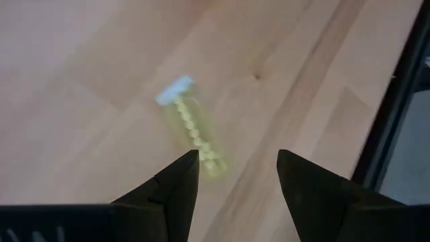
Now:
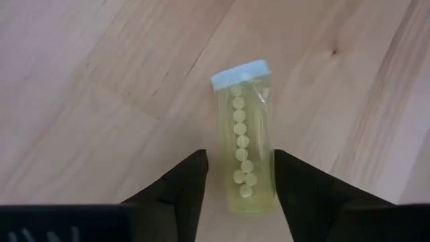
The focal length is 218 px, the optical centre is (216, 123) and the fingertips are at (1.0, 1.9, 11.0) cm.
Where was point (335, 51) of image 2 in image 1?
[258, 77]
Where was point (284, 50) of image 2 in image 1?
[219, 73]
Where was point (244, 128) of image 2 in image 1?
[192, 124]
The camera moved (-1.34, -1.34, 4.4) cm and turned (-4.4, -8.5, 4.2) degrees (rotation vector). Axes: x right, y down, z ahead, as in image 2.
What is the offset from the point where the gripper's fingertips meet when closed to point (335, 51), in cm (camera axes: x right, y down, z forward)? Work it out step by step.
In image 1: (258, 77)
Lens distortion: small
Corrected for the turn = (258, 77) rotated by (4.4, 8.5, -4.2) degrees = (290, 53)
Disparity in x = 290 − 335 = -45 px
Pixels from centre = 290 − 216 = 74 px
Depth = (focal length × move right − pixels from centre × move ahead) / disparity = (218 × (-1.34) − 74 × 4.4) / (-45) = (-292.12 − 325.6) / (-45) = -617.72 / (-45) = 13.7 cm
Right of the camera = (x − centre x) × depth / focal length = (335 − 216) × 13.7 / 218 = 7.5 cm
Down from the camera = (y − centre y) × depth / focal length = (51 − 123) × 13.7 / 218 = -4.5 cm
Offset = (right, down, depth) − fingertips = (7.5, -4.5, 13.7) − (1.0, 1.9, 11.0) = (6.5, -6.4, 2.7) cm
Between the fingers? no
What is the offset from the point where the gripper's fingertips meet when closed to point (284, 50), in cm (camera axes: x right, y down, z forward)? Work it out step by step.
In image 1: (219, 73)
Lens distortion: small
Corrected for the turn = (219, 73) rotated by (4.4, 8.5, -4.2) degrees = (248, 53)
Disparity in x = 248 − 284 = -36 px
Pixels from centre = 248 − 216 = 32 px
Depth = (focal length × move right − pixels from centre × move ahead) / disparity = (218 × (-1.34) − 32 × 4.4) / (-36) = (-292.12 − 140.8) / (-36) = -432.92 / (-36) = 12.0 cm
Right of the camera = (x − centre x) × depth / focal length = (284 − 216) × 12.0 / 218 = 3.7 cm
Down from the camera = (y − centre y) × depth / focal length = (50 − 123) × 12.0 / 218 = -4.0 cm
Offset = (right, down, depth) − fingertips = (3.7, -4.0, 12.0) − (1.0, 1.9, 11.0) = (2.7, -5.9, 1.0) cm
Between the fingers? no
